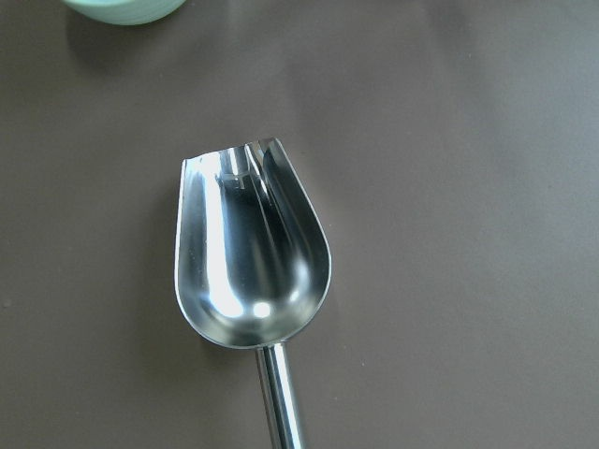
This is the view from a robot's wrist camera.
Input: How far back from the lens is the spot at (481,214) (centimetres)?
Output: 29.5 centimetres
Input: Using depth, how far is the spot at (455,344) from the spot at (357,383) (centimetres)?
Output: 6.9 centimetres
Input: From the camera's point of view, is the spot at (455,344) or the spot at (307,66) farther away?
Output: the spot at (307,66)
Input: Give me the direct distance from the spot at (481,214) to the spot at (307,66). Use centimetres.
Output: 16.6 centimetres
